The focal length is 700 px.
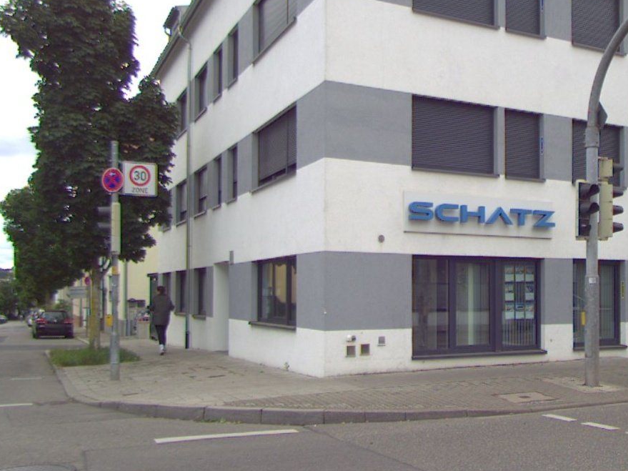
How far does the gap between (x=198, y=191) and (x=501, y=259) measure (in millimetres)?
10922

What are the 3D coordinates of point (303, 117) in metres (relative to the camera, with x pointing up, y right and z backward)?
(1.97, -0.13, -12.57)

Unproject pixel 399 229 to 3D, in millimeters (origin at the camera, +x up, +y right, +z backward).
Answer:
(103, 1528, -12370)

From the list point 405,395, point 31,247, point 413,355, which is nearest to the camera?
point 405,395

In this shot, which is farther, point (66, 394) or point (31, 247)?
point (31, 247)

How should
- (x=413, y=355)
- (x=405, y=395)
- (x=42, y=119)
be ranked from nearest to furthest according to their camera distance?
(x=405, y=395) < (x=413, y=355) < (x=42, y=119)

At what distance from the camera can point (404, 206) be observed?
12392mm

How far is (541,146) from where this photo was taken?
1355 cm

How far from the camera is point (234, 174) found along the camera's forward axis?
667 inches

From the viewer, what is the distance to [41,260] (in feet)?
161

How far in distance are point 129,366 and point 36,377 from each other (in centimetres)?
166

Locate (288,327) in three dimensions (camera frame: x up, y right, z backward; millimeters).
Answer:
(-1642, -432, -13173)

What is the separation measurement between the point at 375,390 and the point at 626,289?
7.57 m

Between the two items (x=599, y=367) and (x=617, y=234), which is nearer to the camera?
(x=599, y=367)

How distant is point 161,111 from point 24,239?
34.6 m

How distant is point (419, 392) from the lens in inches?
362

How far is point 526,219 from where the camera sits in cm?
1327

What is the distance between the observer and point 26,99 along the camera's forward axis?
18478mm

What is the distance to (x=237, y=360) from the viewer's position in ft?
47.6

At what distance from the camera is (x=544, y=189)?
1353 cm

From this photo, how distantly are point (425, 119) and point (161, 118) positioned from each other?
29.5 ft

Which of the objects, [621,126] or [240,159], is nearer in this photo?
[621,126]

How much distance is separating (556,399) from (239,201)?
9.43 meters
